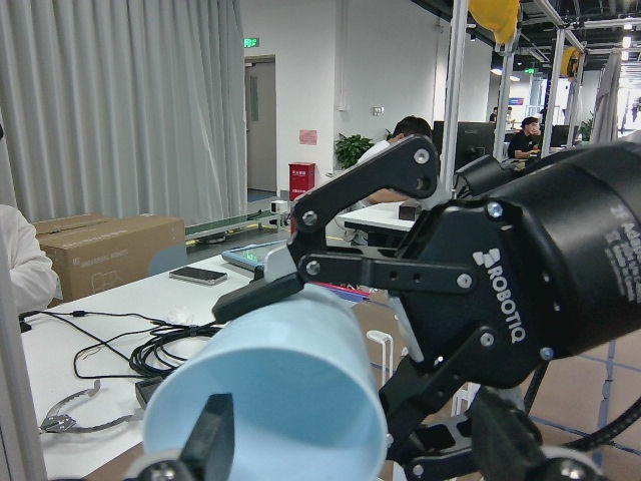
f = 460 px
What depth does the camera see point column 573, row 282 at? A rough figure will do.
16 cm
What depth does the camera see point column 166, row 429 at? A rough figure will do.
15 cm
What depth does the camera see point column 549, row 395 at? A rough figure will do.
69 cm
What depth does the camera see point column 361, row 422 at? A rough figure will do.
16 cm
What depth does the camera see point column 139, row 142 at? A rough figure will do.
380 cm
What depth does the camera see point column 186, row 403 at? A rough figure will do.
16 cm
